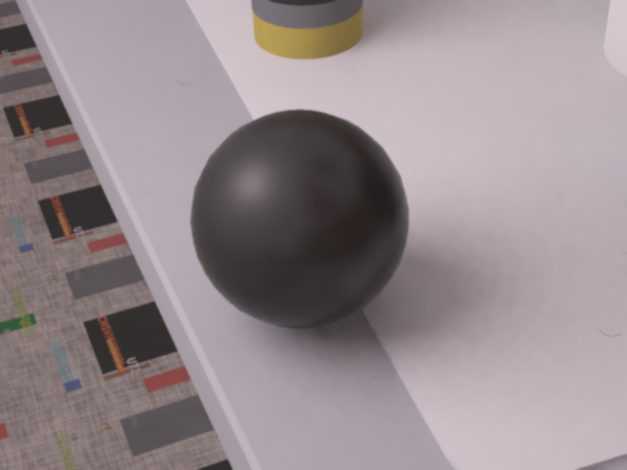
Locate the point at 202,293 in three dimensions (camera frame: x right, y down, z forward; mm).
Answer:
(-37, 19, 364)

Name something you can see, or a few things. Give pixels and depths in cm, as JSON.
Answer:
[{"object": "ball", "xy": [300, 218], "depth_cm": 30.3}]

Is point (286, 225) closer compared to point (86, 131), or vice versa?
point (286, 225)

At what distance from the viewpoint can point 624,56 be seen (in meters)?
0.458

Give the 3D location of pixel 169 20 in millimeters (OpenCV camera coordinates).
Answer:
(-68, -102, 522)

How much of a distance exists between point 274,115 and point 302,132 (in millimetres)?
16

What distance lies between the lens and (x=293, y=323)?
0.324 m

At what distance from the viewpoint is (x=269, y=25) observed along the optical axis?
479mm

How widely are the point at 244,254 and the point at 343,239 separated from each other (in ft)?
0.092

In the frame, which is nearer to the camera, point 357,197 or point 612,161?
point 357,197

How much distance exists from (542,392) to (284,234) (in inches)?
3.53

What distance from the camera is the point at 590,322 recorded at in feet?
1.126

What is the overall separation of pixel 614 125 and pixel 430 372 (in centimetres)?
15.7

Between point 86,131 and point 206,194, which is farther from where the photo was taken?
point 86,131

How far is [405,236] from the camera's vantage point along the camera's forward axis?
1.071 ft

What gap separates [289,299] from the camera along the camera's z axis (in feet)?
1.023

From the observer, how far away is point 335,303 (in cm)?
31.6

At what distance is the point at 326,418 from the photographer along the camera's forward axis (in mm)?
318
